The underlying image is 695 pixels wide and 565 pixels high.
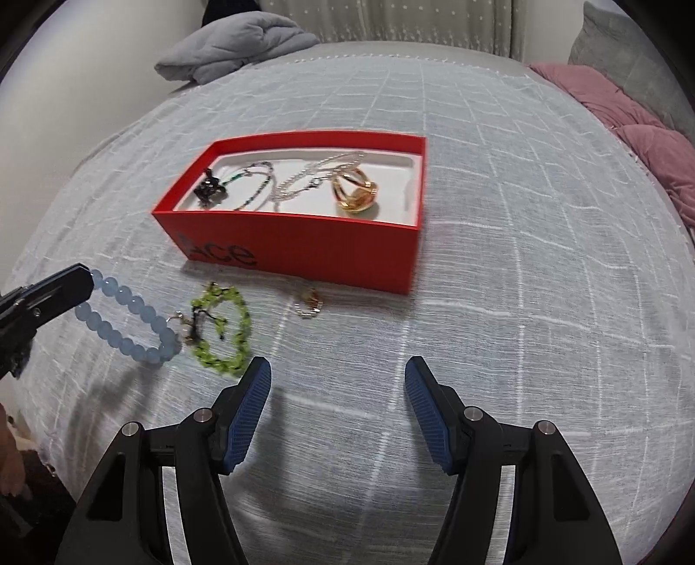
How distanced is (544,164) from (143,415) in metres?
0.454

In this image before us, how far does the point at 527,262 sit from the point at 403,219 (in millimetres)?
101

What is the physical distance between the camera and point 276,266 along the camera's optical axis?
171 mm

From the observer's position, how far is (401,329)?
14.8 centimetres

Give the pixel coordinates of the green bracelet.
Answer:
(226, 330)

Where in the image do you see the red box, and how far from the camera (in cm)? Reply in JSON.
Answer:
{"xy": [304, 244], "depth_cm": 14.4}

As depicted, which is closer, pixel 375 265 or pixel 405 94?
pixel 375 265

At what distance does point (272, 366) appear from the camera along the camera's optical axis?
147 mm

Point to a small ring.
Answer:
[309,302]

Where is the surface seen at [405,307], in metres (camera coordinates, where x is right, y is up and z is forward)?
(0.039, -0.007, 0.155)

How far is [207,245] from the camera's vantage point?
0.172 m

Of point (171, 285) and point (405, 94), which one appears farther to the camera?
point (405, 94)

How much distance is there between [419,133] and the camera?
0.838ft

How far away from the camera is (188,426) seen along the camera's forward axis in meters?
0.067

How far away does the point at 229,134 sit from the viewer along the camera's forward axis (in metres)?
0.322

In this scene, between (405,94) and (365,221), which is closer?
(365,221)

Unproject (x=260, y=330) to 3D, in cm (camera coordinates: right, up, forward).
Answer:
(-4.9, -2.2, 15.8)

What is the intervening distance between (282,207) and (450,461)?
0.158 metres

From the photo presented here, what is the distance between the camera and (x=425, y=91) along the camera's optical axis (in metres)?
0.343
